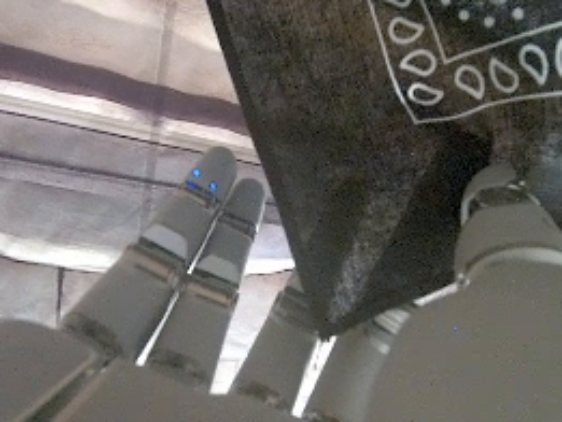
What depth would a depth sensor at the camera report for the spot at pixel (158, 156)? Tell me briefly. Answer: About 661 millimetres from the camera.
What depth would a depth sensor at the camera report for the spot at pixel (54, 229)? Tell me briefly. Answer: About 626 millimetres from the camera.
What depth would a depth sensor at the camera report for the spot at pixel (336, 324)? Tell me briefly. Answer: About 132 millimetres from the camera.
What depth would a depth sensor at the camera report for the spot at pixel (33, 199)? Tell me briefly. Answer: About 615 millimetres from the camera.
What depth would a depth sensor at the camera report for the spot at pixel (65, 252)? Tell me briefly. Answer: About 632 millimetres from the camera.
